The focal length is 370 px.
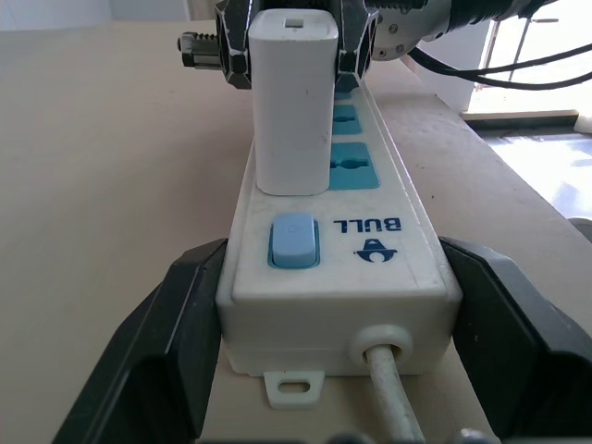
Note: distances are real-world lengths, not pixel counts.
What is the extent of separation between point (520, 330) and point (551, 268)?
3.57 inches

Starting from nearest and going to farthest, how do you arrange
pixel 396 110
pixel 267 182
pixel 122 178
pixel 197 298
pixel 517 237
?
1. pixel 197 298
2. pixel 267 182
3. pixel 517 237
4. pixel 122 178
5. pixel 396 110

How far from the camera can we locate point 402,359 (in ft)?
0.296

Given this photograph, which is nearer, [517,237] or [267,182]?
[267,182]

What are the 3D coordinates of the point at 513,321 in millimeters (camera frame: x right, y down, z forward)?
(38, 18, 64)

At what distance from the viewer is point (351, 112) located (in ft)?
0.552

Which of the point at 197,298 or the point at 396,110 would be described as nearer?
the point at 197,298

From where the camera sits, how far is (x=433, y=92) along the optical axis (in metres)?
0.293

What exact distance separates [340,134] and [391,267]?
78 millimetres

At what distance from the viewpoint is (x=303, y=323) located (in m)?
0.085

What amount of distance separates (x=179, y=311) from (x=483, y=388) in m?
0.063

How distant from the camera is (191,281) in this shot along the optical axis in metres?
0.076

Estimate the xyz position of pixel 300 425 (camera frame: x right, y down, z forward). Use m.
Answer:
(0.001, 0.052, 0.093)

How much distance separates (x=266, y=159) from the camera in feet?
0.354

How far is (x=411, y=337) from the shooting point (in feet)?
0.287

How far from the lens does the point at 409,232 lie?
0.321 ft

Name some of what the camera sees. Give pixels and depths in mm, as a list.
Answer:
- blue switch [292,240]: 92 mm
- white charger [292,101]: 94 mm
